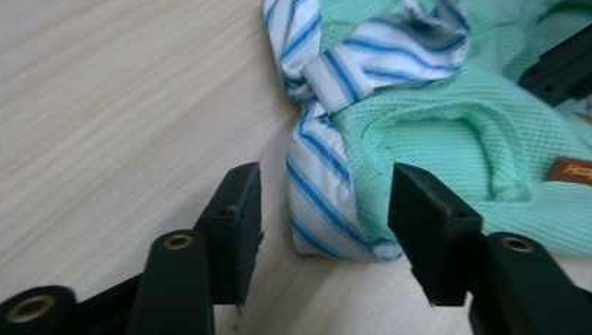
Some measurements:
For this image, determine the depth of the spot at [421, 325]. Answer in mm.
120 mm
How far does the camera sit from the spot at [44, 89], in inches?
5.4 in
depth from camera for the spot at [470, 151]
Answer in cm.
14.5 cm
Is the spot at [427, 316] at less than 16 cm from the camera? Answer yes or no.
Yes
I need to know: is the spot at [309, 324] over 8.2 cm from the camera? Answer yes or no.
Yes
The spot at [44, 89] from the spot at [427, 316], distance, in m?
0.186 m
